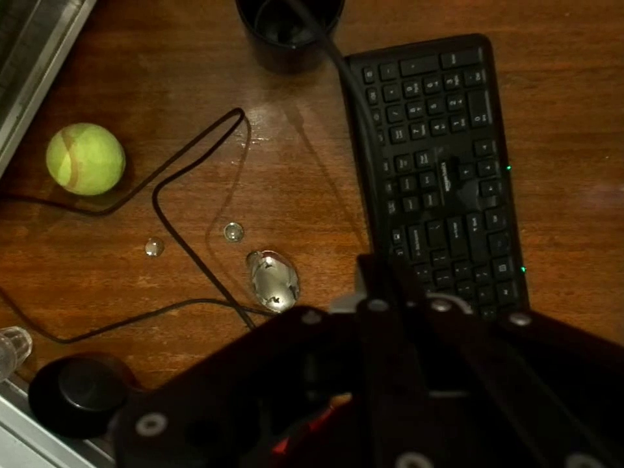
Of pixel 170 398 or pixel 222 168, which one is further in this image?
pixel 222 168

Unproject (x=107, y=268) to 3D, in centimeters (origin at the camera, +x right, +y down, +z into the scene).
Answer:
(-20.1, 3.4, 46.0)

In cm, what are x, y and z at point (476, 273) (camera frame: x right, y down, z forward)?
(15.5, 3.8, 45.8)

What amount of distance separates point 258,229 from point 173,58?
17.9 centimetres

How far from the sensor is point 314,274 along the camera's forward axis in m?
0.470

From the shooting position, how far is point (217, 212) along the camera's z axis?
1.506 ft

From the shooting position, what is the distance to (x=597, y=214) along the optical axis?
477mm

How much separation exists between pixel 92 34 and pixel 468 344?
460mm

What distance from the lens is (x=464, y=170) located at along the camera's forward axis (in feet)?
1.466

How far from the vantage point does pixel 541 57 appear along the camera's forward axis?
0.459 metres

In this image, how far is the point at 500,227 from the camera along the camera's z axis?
18.00 inches

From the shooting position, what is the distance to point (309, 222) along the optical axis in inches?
18.30

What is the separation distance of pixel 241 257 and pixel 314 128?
14.3 cm

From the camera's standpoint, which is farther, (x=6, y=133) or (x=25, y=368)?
(x=25, y=368)

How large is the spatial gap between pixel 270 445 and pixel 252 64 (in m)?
0.399

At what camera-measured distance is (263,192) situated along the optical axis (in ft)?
1.507

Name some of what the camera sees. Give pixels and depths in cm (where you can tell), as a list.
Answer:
- cable (359, 95)
- thin keyboard cord (133, 319)
- shiny spoon (274, 281): 44.6 cm
